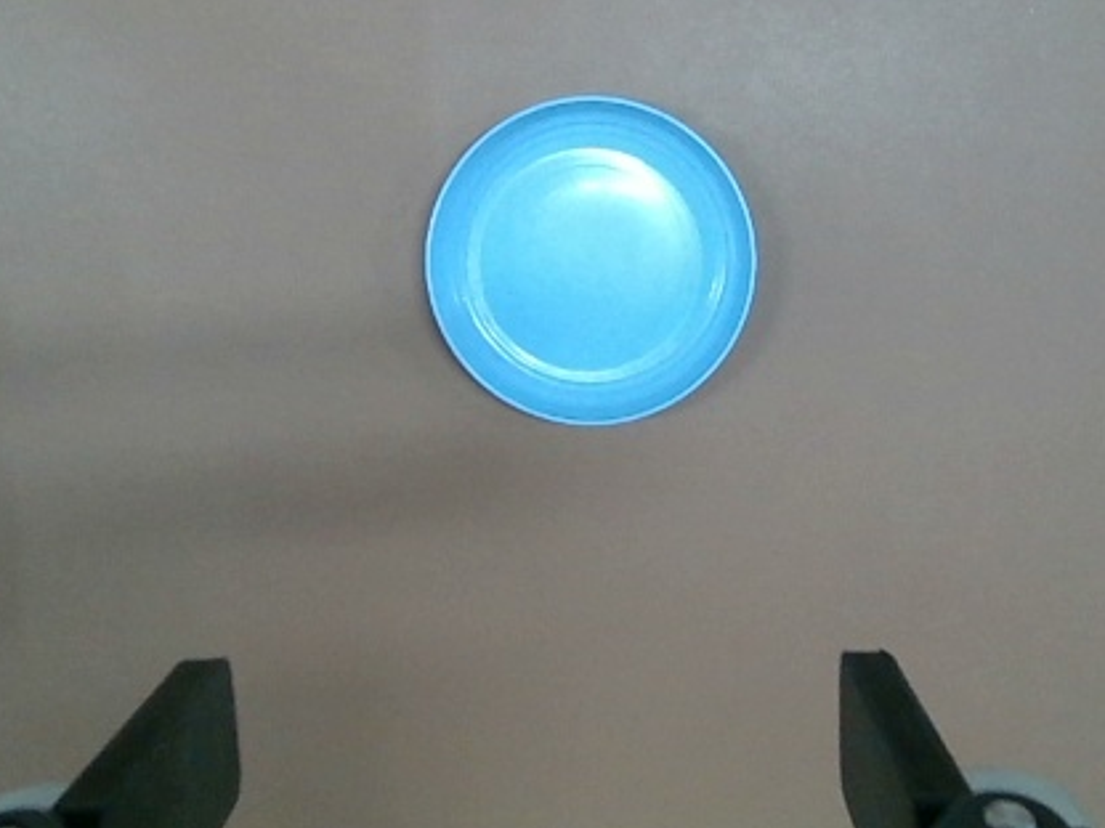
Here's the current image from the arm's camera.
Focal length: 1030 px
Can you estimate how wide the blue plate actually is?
7.8 in.
